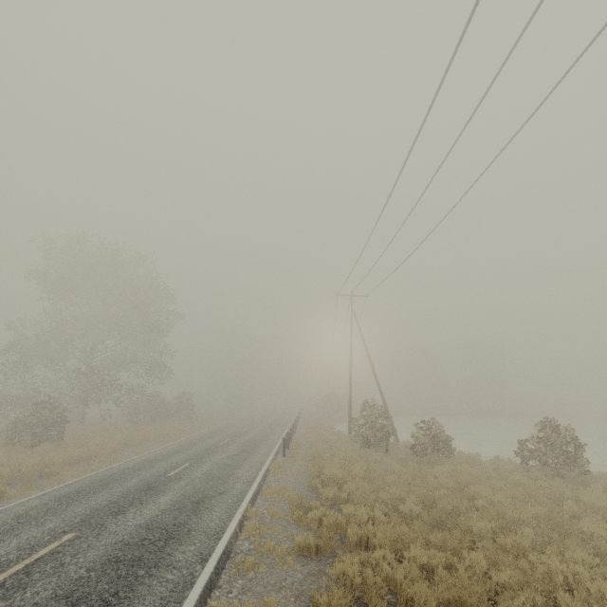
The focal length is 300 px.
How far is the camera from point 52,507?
8.99 m

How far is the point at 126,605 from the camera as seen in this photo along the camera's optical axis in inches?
196

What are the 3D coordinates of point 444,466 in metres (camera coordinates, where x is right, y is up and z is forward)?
(6.63, -7.65, 14.28)

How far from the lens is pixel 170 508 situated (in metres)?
8.91

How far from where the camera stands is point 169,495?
10000mm

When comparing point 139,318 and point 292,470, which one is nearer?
point 292,470

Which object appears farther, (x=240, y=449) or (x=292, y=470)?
(x=240, y=449)

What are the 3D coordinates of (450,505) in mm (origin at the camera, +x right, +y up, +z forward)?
(4351, -5973, 8953)

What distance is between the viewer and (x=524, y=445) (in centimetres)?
1393

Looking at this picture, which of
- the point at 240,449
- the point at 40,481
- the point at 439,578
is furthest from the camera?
the point at 240,449

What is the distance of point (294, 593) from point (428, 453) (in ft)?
40.9

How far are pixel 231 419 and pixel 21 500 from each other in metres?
29.7

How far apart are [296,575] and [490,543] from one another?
4.58m

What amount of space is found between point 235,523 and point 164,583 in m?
2.88

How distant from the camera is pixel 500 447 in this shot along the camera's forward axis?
75.9 feet

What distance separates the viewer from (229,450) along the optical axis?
17.5m

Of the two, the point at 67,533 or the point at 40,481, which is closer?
the point at 67,533

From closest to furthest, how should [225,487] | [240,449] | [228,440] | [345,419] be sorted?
[225,487], [240,449], [228,440], [345,419]

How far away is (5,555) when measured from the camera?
6.34m

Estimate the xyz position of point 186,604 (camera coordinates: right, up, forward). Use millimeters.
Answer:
(-1961, -5042, 5082)
